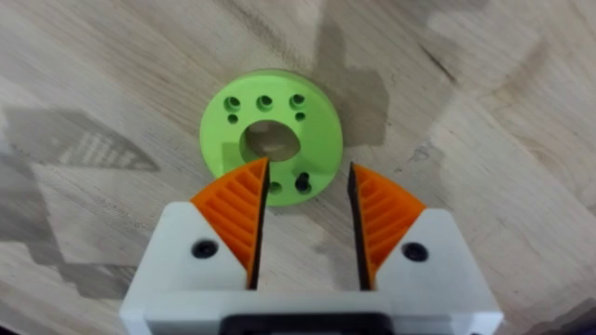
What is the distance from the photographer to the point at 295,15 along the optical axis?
191 mm

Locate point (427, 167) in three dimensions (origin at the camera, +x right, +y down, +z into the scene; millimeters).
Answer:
(85, 3, 230)

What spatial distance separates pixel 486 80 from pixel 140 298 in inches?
8.12

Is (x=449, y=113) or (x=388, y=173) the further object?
(x=388, y=173)

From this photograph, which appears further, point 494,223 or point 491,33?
point 494,223

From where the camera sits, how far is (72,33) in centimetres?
20.3

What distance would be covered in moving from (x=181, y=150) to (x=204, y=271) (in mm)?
143

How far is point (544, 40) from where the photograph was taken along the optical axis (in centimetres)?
18.9

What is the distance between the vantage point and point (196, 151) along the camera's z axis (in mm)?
235

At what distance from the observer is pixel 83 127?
0.232m

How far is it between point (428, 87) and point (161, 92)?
0.166 metres

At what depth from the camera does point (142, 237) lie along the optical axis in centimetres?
27.5

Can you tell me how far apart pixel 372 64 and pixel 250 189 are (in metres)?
0.105

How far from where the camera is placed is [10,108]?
0.228 meters

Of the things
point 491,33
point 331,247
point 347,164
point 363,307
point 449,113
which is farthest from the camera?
point 331,247

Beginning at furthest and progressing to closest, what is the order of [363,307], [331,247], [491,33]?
[331,247], [491,33], [363,307]

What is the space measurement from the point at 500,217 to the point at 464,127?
0.079m

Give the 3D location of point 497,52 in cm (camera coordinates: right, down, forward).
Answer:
(11.1, -6.3, 19.3)

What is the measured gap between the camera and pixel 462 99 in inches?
8.14

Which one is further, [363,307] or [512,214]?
[512,214]

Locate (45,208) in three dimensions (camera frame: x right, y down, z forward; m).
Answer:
(-0.202, 0.036, 0.267)

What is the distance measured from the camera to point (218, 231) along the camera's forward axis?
0.418ft

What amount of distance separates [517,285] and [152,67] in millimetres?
316
